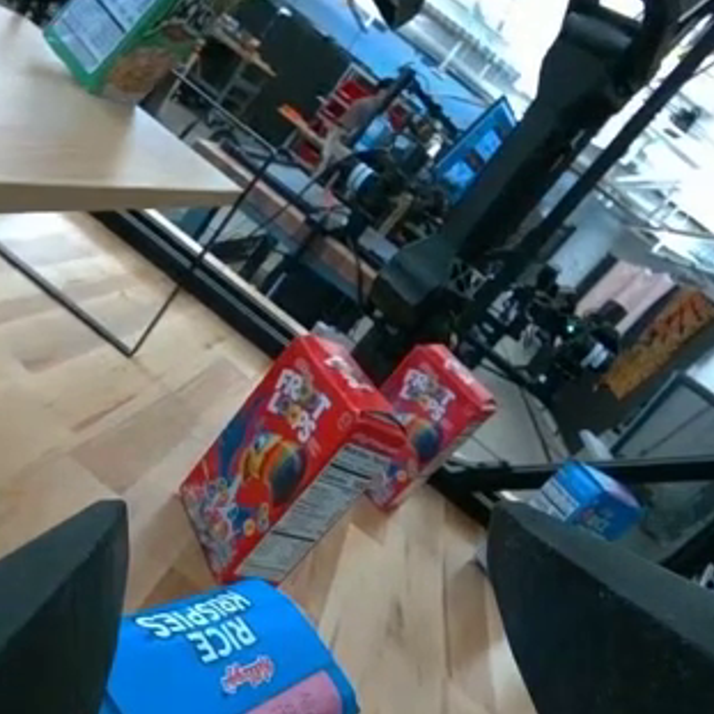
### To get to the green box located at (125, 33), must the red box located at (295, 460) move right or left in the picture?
Left.

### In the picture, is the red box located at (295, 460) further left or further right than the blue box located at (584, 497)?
Left.

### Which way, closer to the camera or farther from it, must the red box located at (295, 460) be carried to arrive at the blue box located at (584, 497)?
Farther.

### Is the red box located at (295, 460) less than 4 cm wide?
No.

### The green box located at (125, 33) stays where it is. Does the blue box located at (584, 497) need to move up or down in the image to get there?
Up.

